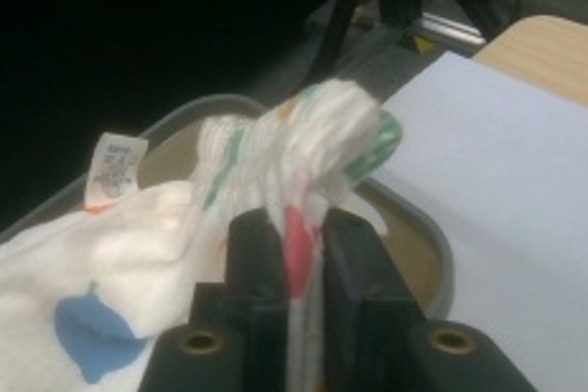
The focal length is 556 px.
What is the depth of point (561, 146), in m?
0.339
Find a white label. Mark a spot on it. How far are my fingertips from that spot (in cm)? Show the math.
Where the fingertips would meet: at (289, 246), depth ≈ 11.2 cm
White label: at (118, 169), depth ≈ 18.1 cm
Forward = object depth - fingertip depth = 18.1 - 11.2 = 6.9 cm
Right of the fingertips ≈ -5.0 cm
Down from the fingertips ≈ -2.1 cm
Total distance = sqrt(forward^2 + right^2 + down^2) = sqrt(6.9^2 + (-5.0)^2 + (-2.1)^2) = 8.8 cm
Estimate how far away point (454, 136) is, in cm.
36.9
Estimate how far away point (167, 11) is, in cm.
115.7
